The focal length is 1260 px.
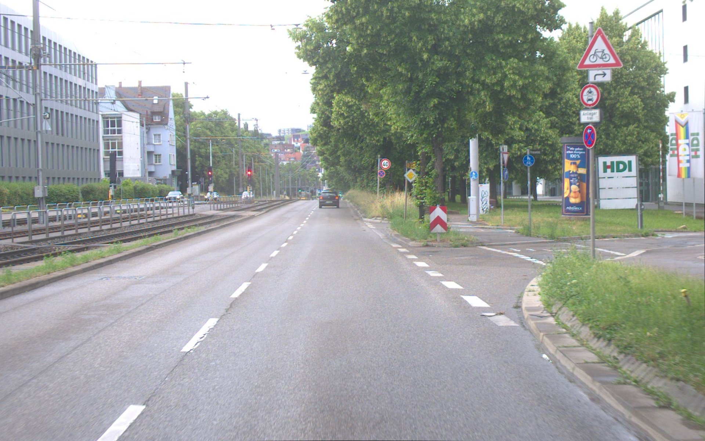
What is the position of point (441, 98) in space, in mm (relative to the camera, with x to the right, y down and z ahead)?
(2736, -3491, 37614)

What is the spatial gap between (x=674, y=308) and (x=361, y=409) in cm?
543

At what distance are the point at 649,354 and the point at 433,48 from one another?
27516 millimetres

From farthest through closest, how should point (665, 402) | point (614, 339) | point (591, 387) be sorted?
point (614, 339) > point (591, 387) > point (665, 402)

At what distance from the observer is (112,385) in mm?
10166

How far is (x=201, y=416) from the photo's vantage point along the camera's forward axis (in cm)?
873

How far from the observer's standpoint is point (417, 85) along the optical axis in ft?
124

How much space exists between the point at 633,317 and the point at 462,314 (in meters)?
3.84

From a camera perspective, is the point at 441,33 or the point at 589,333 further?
the point at 441,33

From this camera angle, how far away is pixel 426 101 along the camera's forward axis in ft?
125

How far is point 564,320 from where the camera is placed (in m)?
13.9

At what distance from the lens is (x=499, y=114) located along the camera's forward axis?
42.6 metres

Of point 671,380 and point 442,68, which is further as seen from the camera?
point 442,68

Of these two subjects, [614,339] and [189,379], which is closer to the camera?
[189,379]

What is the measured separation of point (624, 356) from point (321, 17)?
30136mm

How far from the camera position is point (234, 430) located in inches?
328

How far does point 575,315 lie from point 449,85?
24.6 meters

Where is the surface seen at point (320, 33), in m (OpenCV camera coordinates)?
(-0.93, -5.58, 38.86)

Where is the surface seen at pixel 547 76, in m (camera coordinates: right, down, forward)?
(5.87, -4.12, 37.45)

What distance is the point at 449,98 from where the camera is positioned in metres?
37.6

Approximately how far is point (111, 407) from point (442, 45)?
95.9ft

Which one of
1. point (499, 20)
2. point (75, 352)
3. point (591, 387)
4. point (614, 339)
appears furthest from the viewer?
point (499, 20)

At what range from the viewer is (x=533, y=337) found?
1350 cm
